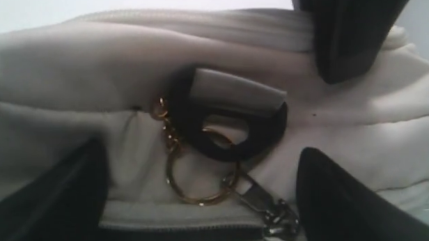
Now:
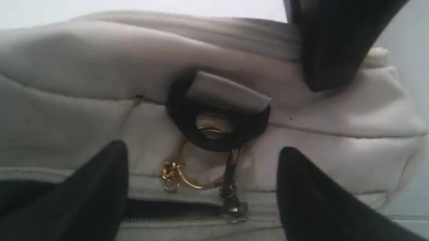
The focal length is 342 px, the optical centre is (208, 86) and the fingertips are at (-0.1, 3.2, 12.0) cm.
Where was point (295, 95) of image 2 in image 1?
[313, 89]
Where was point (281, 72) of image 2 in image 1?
[293, 64]
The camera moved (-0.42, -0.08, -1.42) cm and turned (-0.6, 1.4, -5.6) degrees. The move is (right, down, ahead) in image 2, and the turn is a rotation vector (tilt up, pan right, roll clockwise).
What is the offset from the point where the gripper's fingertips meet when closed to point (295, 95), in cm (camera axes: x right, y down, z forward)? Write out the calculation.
In image 1: (313, 89)
Lens distortion: small
Corrected for the turn = (313, 89) rotated by (0.6, -1.4, 5.6) degrees = (303, 95)
Disparity in x = 303 - 295 = 8 px, too small to triangulate
Depth ≈ 15.6 cm
Right of the camera = (x - centre x) * depth / focal length = (295 - 208) * 15.6 / 342 = 4.0 cm
Down from the camera = (y - centre y) * depth / focal length = (95 - 86) * 15.6 / 342 = 0.4 cm
Offset = (right, down, depth) - fingertips = (4.0, 0.4, 15.6) - (-0.1, 3.2, 12.0) = (4.1, -2.8, 3.6) cm
Would the fingertips close on that exact spot? no
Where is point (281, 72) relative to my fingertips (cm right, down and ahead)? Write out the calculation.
In image 1: (293, 64)
Lens distortion: small
Corrected for the turn = (293, 64) rotated by (0.6, -1.4, 5.6) degrees = (286, 68)
Disparity in x = 286 - 281 = 5 px, too small to triangulate
Depth ≈ 14.7 cm
Right of the camera = (x - centre x) * depth / focal length = (281 - 208) * 14.7 / 342 = 3.1 cm
Down from the camera = (y - centre y) * depth / focal length = (72 - 86) * 14.7 / 342 = -0.6 cm
Offset = (right, down, depth) - fingertips = (3.1, -0.6, 14.7) - (-0.1, 3.2, 12.0) = (3.2, -3.8, 2.7) cm
Would the fingertips close on that exact spot? no
